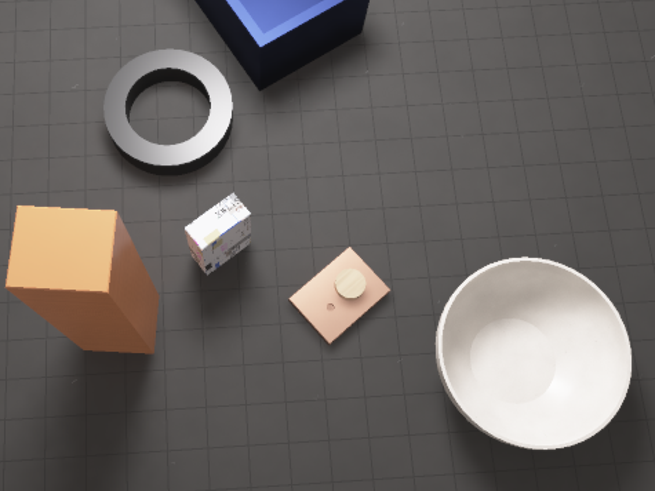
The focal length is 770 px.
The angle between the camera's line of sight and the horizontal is 72°.
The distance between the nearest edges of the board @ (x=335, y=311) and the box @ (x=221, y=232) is 2.4in.
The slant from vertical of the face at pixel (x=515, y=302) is 55°.
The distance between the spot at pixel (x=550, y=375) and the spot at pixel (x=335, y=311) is 7.3in.
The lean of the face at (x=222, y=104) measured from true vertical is 90°.
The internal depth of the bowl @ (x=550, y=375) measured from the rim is 2.0in.
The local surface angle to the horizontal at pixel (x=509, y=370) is 0°.
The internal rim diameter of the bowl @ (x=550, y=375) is 5.6in.
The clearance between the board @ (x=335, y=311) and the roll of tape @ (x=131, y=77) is 5.6in.
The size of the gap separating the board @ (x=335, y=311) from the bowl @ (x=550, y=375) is 2.0in.
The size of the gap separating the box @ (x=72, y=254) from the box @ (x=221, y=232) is 1.7in.
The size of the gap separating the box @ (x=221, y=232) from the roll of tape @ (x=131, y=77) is 2.4in.
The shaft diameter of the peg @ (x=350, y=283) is 1.0in.
